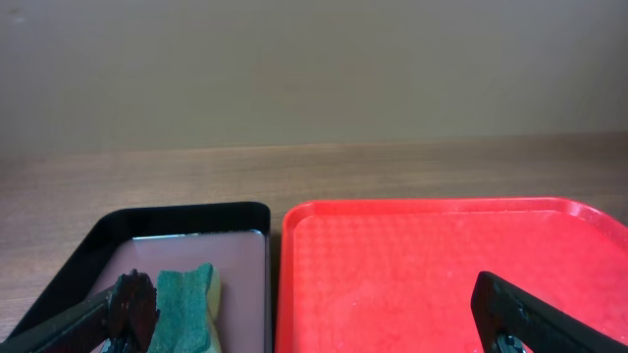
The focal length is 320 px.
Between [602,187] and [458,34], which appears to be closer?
[602,187]

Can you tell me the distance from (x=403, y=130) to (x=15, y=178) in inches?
26.27

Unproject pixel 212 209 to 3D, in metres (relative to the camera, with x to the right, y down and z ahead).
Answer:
(-0.117, 0.036, 0.364)

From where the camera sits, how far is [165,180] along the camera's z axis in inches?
19.40

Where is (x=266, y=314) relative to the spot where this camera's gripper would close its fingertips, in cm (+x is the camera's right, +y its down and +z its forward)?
(-4.1, 8.7, 18.5)

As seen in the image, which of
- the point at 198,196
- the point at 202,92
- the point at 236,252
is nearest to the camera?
the point at 236,252

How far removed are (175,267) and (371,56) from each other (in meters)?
0.45

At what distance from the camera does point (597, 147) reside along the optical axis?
0.62m

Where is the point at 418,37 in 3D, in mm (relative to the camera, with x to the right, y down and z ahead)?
(180, -243, 550)

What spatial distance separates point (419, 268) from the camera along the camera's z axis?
334 mm

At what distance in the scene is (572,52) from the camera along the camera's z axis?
1.973 ft

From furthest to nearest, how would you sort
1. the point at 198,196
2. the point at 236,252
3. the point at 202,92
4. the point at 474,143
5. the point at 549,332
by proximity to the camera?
the point at 474,143
the point at 202,92
the point at 198,196
the point at 236,252
the point at 549,332

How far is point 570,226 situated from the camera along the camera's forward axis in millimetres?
398

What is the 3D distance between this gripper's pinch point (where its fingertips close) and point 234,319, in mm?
216

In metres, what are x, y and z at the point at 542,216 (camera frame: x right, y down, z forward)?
(0.300, 0.051, 0.416)

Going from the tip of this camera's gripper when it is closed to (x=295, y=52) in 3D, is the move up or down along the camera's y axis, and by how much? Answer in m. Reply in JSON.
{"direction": "up", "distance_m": 0.244}

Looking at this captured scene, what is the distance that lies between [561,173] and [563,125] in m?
0.23

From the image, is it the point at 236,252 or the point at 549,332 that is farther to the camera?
the point at 236,252

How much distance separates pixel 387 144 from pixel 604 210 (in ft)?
1.10

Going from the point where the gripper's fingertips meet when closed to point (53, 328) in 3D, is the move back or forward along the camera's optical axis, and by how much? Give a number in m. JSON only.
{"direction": "back", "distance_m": 0.032}

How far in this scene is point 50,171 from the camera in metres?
0.51

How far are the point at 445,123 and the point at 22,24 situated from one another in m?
0.72

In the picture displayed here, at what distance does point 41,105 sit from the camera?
52.3 centimetres

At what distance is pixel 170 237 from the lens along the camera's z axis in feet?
1.21

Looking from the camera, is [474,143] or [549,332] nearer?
[549,332]

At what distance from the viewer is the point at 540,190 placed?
0.48 metres

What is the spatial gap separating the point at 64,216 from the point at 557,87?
879mm
